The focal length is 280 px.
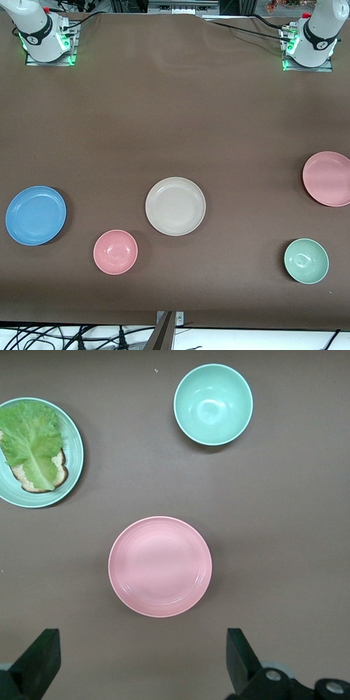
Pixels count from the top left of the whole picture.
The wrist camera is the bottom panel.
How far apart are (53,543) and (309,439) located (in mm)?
534

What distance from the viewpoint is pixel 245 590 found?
57.1 cm

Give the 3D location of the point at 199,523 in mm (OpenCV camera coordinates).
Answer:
(47, -3, 556)

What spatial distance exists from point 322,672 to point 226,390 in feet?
1.95

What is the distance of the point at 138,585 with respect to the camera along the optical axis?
1.830 ft

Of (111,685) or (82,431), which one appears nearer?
(82,431)

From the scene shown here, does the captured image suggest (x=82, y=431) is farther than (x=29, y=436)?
Yes

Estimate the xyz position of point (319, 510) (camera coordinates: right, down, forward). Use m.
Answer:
(0.279, -0.028, 0.560)

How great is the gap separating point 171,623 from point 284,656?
245 mm

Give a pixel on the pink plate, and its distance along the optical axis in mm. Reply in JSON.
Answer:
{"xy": [160, 567], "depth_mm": 558}

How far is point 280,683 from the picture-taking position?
10.0 cm

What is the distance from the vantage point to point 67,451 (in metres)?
0.53

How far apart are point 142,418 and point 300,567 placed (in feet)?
1.39

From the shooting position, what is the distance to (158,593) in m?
0.56

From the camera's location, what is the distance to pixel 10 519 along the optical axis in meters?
0.54

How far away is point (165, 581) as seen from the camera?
22.05 inches

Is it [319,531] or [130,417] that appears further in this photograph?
[319,531]

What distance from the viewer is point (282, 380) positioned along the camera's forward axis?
0.53 meters
